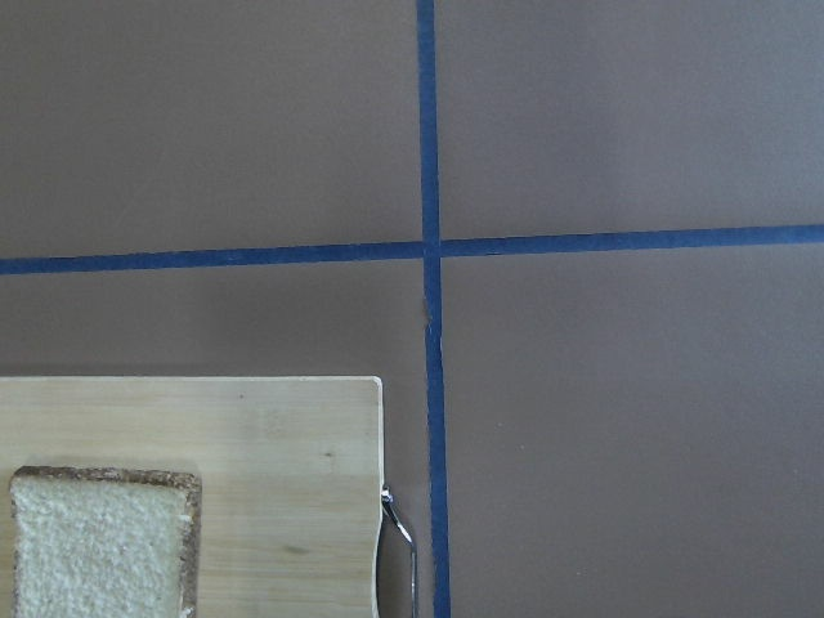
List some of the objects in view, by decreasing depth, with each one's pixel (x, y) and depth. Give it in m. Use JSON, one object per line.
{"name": "wooden cutting board", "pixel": [290, 470], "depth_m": 0.347}
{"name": "white bread slice", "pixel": [92, 542], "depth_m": 0.344}

